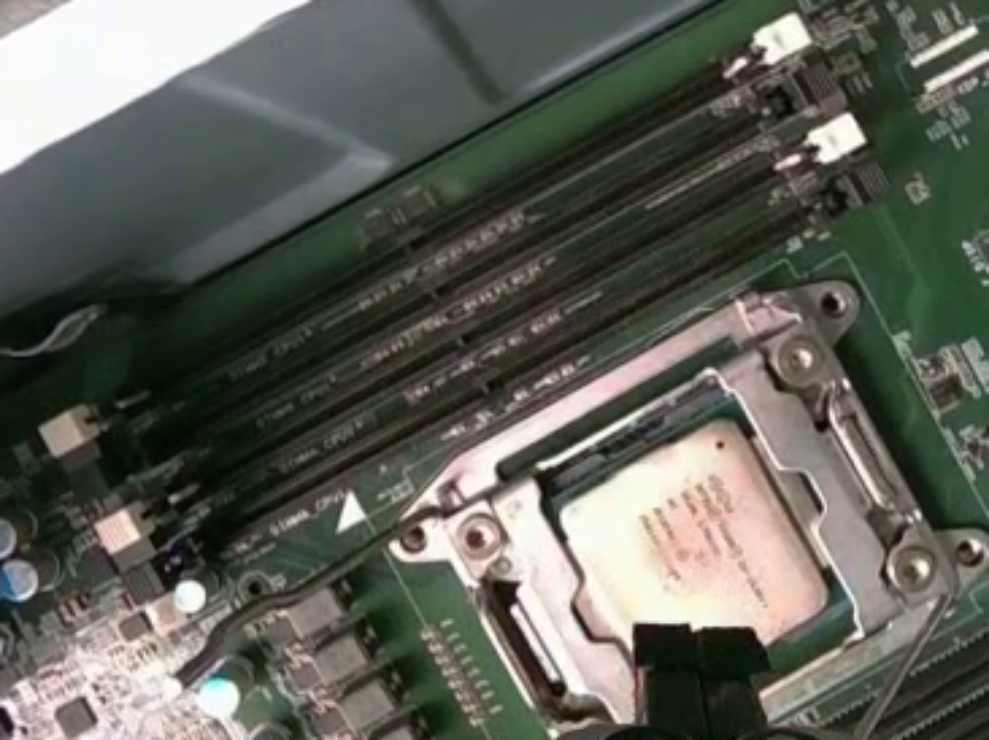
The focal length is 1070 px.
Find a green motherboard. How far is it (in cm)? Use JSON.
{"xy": [914, 314], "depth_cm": 21.1}
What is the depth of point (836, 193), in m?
0.203
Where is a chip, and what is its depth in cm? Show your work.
Location: (685, 541)
Opposite edges: (601, 609), (784, 505)
Span in pixels = √((784 − 601)² + (609 − 505)²) = 210 px
True span ≈ 4.0 cm
Depth = focal length × true span ÷ span in pixels = 1070 × 4.0 ÷ 210 = 20.4 cm
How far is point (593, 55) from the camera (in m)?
0.199
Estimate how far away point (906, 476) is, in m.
0.211
